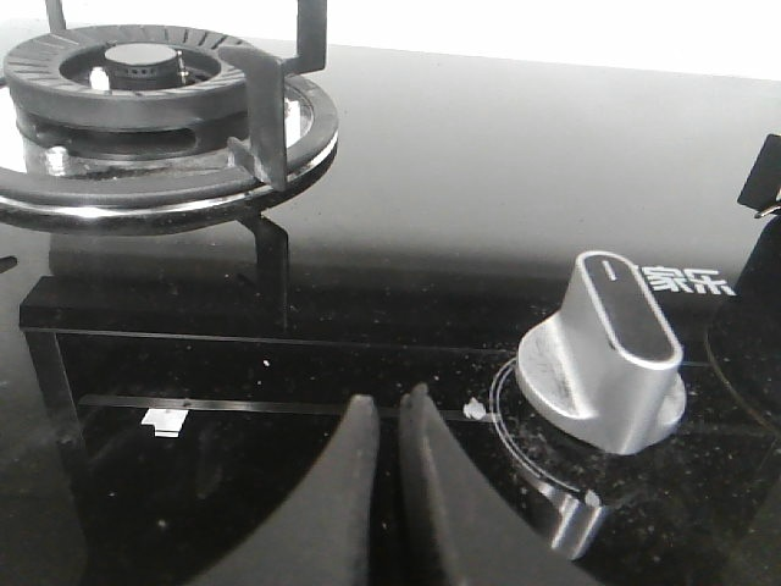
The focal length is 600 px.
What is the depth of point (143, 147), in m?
0.260
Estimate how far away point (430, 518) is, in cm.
6.5
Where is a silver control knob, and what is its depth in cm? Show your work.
Pixel: (598, 365)
Endpoints: (566, 431), (655, 299)
Size in pixels = √((655 - 566)² + (431 - 299)²) = 159 px
Physical size ≈ 3.8 cm
Distance from the camera = focal length × physical size / size in pixels = 600 × 3.8 / 159 = 14.3 cm
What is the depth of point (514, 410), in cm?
16.5
